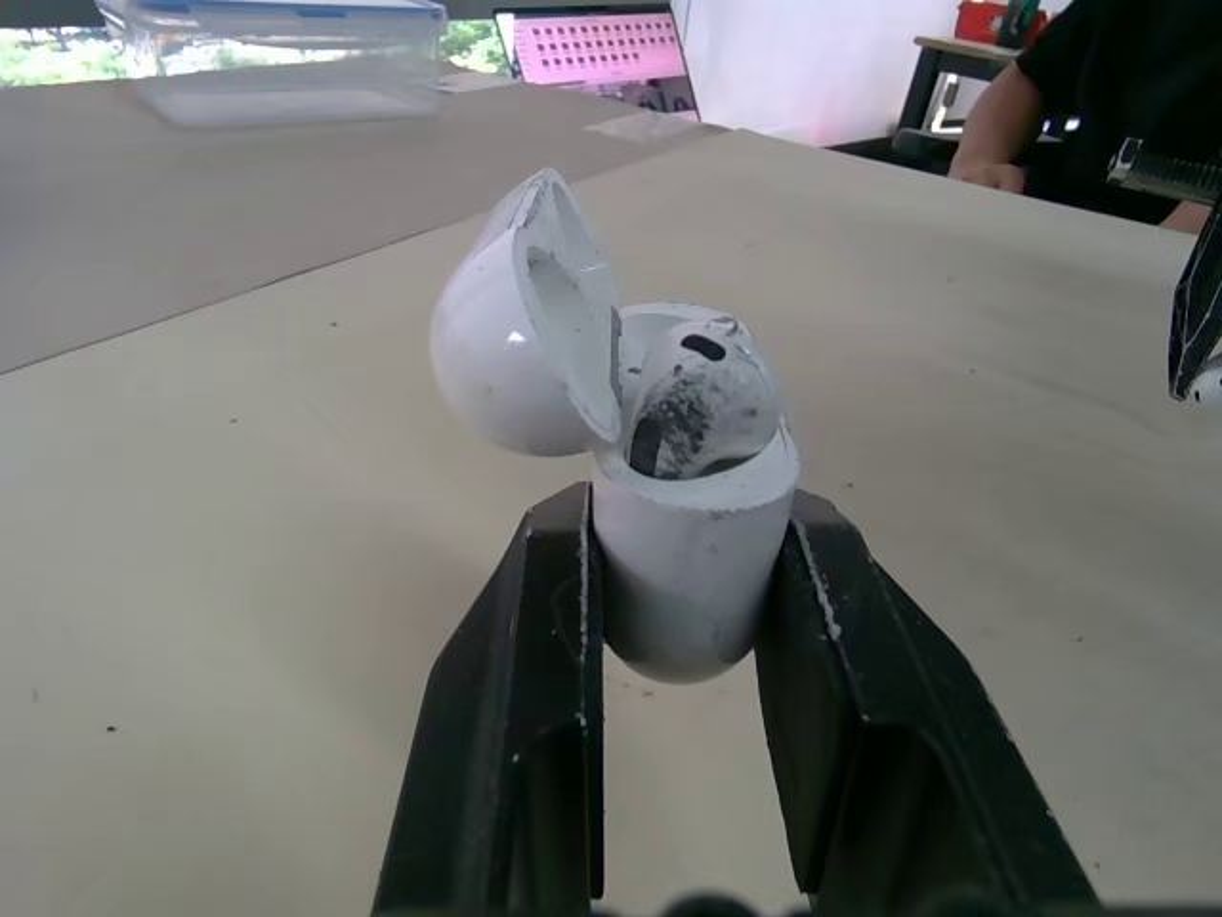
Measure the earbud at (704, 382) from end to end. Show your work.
True size ≈ 1.5 cm
Edges: (704, 321), (704, 474)
Size in the image = 474 - 321 = 153 px
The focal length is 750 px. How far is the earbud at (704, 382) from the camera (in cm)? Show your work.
Depth = focal length * true size / size in the image = 750 * 1.5 / 153 = 7.4 cm
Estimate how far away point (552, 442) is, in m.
0.066
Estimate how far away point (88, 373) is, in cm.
22.5
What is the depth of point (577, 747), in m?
0.060
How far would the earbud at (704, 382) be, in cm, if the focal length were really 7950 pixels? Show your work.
Depth = focal length * true size / size in the image = 7950 * 1.5 / 153 = 77.9 cm
